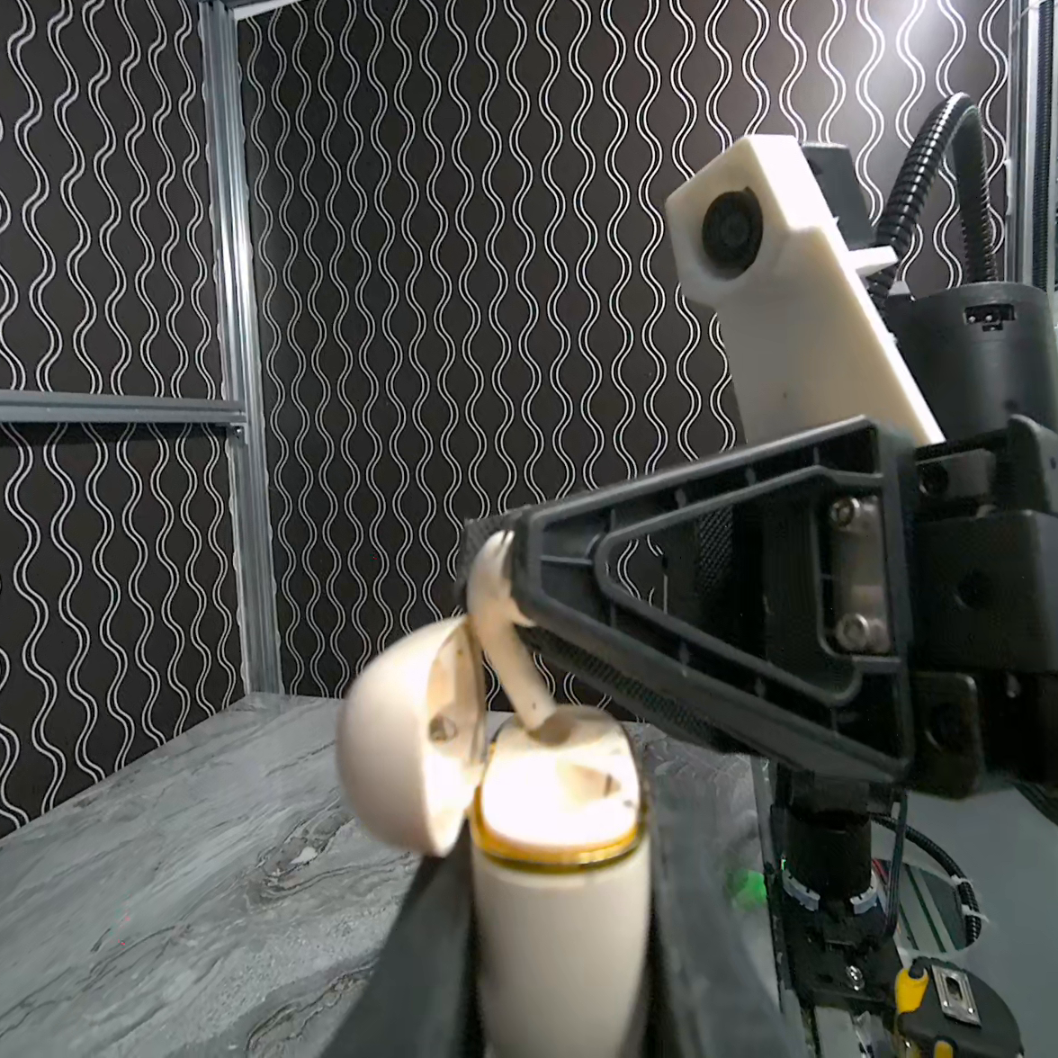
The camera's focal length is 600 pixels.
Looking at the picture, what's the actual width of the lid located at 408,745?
0.8 in.
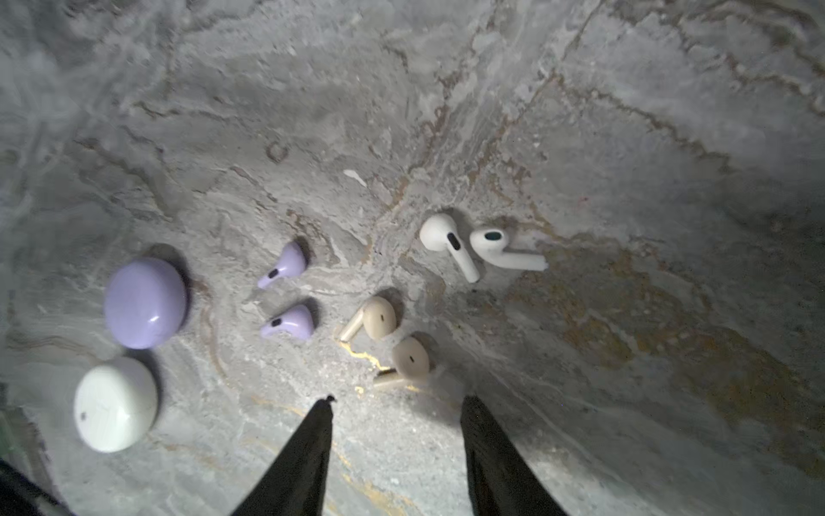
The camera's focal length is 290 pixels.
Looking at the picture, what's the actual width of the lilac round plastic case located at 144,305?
1.9 in.
